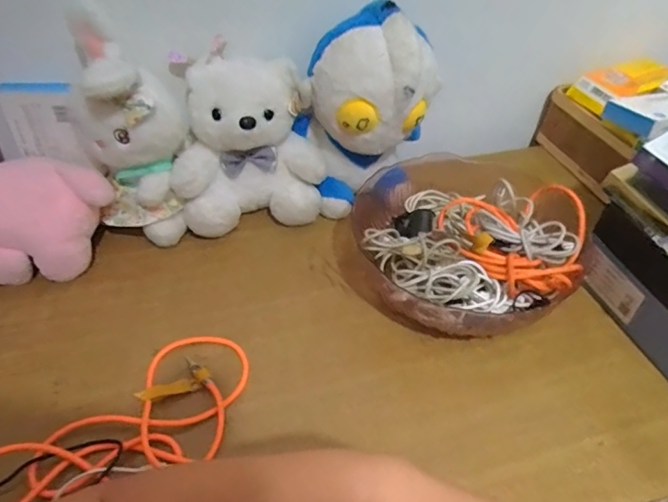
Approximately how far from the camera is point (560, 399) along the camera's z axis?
17.69 inches

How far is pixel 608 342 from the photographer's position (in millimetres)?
496

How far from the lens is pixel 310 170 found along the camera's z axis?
556mm

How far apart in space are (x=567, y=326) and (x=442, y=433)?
19.6 cm

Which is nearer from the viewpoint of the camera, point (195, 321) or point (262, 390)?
point (262, 390)

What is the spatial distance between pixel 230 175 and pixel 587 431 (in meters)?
0.466

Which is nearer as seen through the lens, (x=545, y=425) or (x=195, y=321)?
(x=545, y=425)

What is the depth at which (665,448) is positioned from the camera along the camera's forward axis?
1.357 feet

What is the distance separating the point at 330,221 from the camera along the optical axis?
616 mm

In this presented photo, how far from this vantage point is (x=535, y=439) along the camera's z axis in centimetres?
42.2

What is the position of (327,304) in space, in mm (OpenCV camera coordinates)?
(-8, 62, 529)

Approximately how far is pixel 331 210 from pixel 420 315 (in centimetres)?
20.8

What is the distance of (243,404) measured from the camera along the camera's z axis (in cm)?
44.1

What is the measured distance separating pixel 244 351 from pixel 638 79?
670 millimetres

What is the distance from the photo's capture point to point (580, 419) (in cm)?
43.6

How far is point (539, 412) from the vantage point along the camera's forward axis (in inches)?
17.33

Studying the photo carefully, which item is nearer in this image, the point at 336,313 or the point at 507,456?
the point at 507,456

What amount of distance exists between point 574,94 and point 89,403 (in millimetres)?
734

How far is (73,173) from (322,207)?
0.290 meters

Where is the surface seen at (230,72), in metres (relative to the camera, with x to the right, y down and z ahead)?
(-0.114, -0.197, 0.507)

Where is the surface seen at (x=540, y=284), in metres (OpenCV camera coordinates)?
(0.214, 0.035, 0.475)
